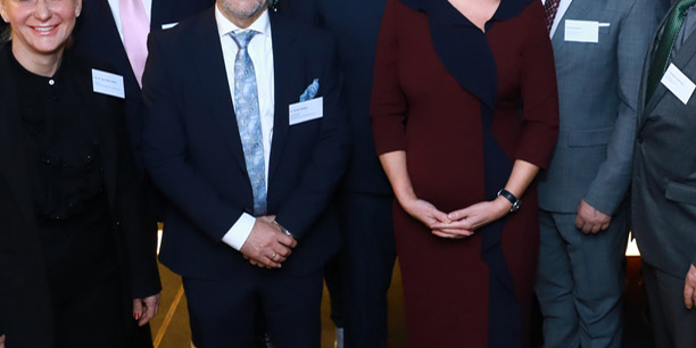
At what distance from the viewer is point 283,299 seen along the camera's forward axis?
9.65 ft

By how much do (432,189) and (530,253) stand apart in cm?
39

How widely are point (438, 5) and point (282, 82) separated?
538 millimetres

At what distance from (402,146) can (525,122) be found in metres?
0.39

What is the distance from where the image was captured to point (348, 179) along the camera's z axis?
10.4ft

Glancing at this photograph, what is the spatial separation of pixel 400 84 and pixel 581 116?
63cm

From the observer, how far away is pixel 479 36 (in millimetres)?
2533

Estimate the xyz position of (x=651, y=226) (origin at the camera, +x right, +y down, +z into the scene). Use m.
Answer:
(0.93, 0.17, 2.63)

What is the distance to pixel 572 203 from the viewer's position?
115 inches

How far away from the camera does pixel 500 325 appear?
2733mm

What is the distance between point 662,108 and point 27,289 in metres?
1.85

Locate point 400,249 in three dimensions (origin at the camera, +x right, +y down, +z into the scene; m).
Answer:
(0.17, 0.24, 2.84)

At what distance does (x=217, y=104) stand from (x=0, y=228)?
66 centimetres

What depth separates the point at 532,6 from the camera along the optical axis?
2.59m

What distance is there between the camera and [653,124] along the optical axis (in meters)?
2.53

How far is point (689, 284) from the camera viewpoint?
8.26 feet

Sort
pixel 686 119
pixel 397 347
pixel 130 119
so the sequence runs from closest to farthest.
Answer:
pixel 686 119, pixel 130 119, pixel 397 347

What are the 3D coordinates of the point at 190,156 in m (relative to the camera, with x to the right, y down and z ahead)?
(-0.48, -0.06, 2.85)

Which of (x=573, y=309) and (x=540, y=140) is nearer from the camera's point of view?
(x=540, y=140)

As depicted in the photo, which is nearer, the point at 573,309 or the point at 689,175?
the point at 689,175

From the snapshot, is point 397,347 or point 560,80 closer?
point 560,80

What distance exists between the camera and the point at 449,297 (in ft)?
9.04

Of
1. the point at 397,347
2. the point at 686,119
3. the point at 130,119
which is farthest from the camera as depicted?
the point at 397,347
